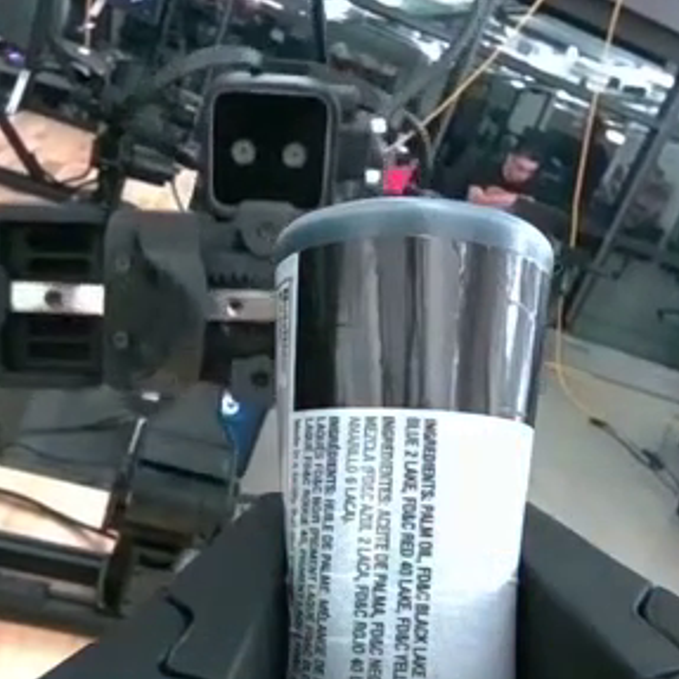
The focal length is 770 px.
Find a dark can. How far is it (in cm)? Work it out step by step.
Pixel: (396, 493)
Endpoints: (283, 513), (524, 517)
Size in pixels = √((524 - 283)² + (517 - 513)²) = 241 px
Real size ≈ 2.6 cm
Depth = focal length · real size / size in pixels = 770 · 2.6 / 241 = 8.3 cm
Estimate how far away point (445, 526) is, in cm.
7.7
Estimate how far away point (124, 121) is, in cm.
135.9
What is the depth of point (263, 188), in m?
0.28
